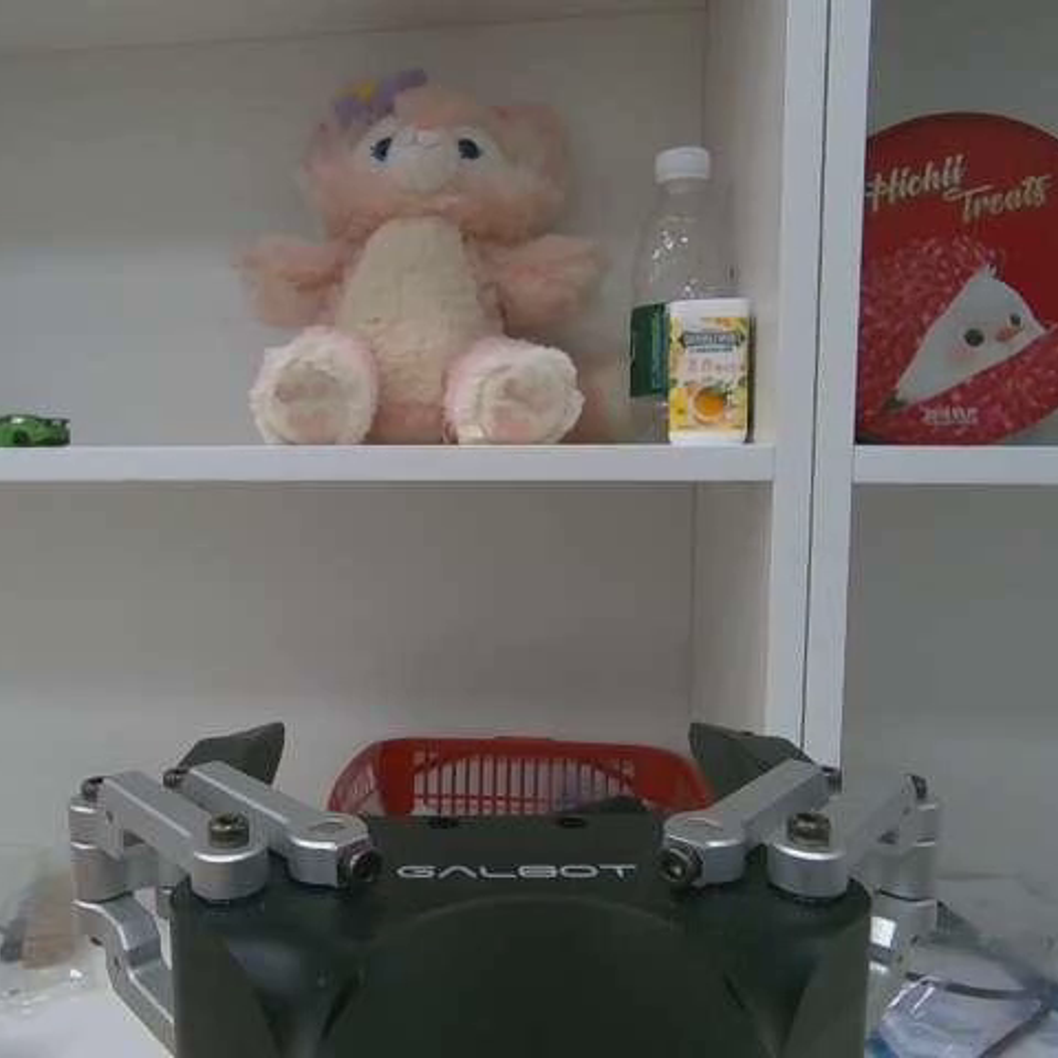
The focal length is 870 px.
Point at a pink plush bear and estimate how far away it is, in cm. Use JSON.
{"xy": [433, 186], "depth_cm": 56.0}
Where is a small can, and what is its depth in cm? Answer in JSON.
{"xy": [708, 395], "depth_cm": 47.3}
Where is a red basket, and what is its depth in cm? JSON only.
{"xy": [404, 776], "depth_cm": 69.0}
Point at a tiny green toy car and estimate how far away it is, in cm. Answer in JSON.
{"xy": [7, 430], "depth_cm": 57.2}
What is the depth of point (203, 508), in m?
0.718
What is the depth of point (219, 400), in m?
0.706
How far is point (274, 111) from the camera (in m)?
0.678
